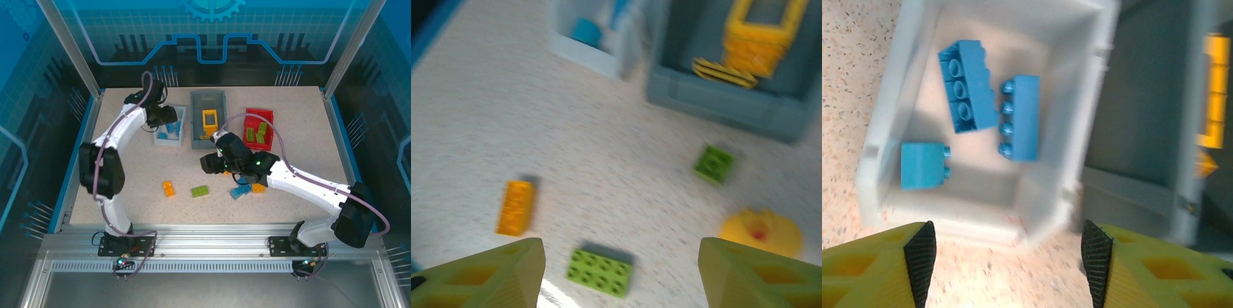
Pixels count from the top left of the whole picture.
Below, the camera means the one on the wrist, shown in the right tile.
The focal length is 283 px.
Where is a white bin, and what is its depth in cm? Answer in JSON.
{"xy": [991, 225], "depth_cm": 19.3}
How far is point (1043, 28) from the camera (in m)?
0.211
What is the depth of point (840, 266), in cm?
6.7
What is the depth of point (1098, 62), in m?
0.170
